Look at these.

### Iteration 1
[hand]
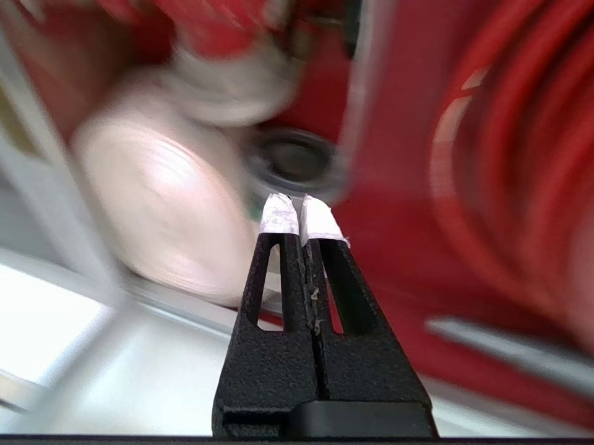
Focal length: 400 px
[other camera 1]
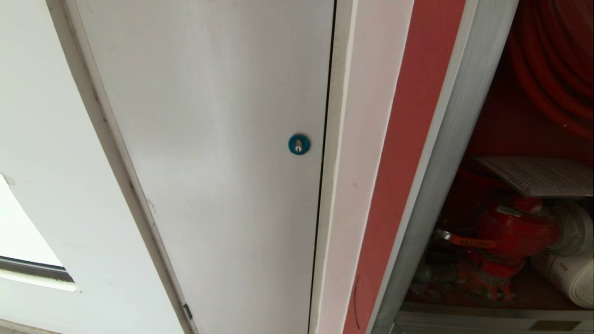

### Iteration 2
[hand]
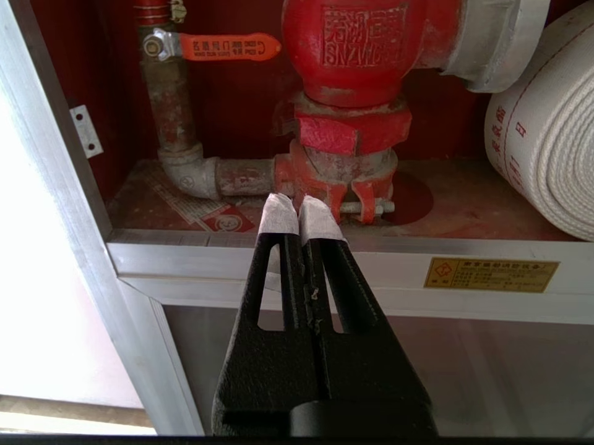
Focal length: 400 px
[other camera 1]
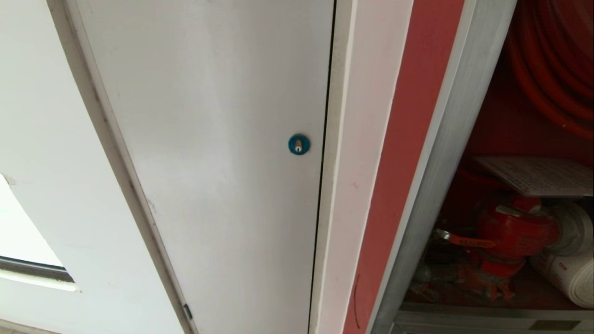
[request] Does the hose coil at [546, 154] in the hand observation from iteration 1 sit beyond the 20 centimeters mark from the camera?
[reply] Yes
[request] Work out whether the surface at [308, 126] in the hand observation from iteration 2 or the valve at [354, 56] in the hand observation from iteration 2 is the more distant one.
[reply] The surface at [308, 126] in the hand observation from iteration 2
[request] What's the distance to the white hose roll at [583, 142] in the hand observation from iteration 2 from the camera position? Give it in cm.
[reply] ~29.7 centimeters
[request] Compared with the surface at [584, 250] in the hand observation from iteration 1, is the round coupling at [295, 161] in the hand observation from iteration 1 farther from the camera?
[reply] Yes
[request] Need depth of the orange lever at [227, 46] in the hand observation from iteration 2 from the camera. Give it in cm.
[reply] ~27.2 centimeters
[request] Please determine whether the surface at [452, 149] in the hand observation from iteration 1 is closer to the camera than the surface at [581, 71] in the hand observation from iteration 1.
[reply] No
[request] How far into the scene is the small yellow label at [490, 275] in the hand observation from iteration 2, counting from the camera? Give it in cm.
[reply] ~32.8 centimeters
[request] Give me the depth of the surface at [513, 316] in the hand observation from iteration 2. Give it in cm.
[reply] ~35.4 centimeters
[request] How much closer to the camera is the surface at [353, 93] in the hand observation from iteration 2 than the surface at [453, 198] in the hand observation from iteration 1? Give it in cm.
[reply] 7.7 centimeters
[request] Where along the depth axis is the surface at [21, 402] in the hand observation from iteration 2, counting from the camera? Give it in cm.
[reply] ~99.5 centimeters
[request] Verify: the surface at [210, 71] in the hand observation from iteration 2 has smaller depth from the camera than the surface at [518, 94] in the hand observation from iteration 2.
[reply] No
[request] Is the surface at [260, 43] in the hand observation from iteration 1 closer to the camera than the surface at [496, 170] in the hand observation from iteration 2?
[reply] Yes
